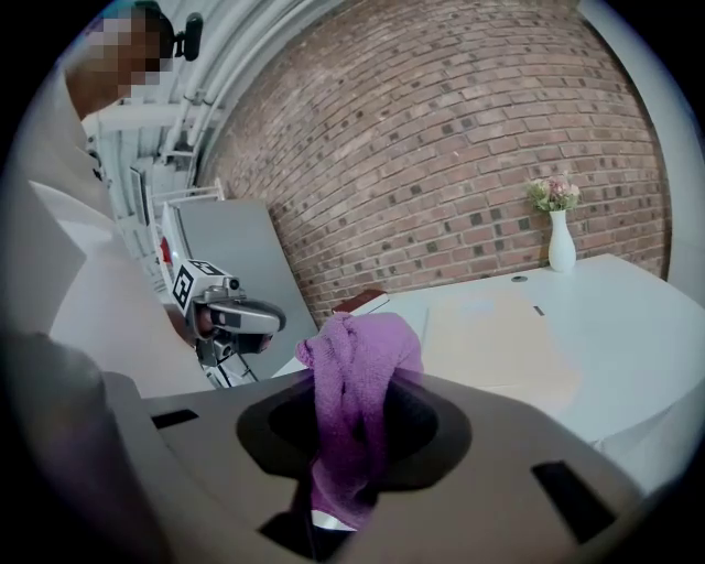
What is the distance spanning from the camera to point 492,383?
8.42 inches

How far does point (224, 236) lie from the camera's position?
0.70 meters

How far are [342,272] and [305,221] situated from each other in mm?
369

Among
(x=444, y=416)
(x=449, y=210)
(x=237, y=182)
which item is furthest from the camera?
(x=237, y=182)

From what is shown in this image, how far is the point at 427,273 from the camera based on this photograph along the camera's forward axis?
703mm

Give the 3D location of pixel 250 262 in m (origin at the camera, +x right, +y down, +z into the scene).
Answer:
(-0.562, -0.112, 0.807)

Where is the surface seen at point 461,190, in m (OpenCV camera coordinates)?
(0.402, -0.354, 0.518)

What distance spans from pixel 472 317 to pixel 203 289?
0.59m

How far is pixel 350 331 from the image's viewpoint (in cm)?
9.5

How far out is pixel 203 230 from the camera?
0.61 m

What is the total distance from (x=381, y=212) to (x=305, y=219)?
0.46 m

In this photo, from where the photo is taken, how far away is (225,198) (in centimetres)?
126.4

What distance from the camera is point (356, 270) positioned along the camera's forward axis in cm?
87.5

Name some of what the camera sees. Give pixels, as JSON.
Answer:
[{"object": "crumpled purple cloth", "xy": [355, 369]}]

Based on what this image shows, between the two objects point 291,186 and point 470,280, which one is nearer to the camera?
point 470,280

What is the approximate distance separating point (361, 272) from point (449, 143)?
0.70 metres

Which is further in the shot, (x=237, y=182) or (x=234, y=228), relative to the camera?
(x=237, y=182)

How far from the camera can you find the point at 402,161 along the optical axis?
0.57m
